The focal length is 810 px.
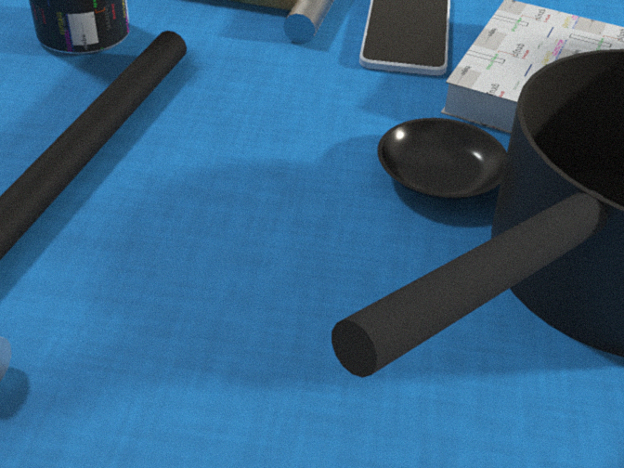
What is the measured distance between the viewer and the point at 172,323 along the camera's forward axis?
0.44 meters

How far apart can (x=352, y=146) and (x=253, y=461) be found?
0.26m

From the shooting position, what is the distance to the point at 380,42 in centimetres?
66.5

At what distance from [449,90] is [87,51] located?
0.28 meters

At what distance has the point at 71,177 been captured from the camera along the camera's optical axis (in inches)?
20.38

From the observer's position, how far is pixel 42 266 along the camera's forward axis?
1.554 feet

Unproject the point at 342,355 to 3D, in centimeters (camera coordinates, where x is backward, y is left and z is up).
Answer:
(-29.2, -1.1, -4.3)

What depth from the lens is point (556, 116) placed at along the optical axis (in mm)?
509

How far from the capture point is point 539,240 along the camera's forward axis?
349 millimetres

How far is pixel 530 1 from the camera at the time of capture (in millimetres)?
749

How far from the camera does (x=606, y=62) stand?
1.625 feet

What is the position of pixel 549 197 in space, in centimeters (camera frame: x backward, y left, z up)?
(-41.1, -12.0, 1.9)

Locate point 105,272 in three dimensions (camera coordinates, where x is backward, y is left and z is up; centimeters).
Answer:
(-47.1, 11.9, -2.2)

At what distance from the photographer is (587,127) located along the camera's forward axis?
526mm

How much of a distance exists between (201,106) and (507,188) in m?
0.25
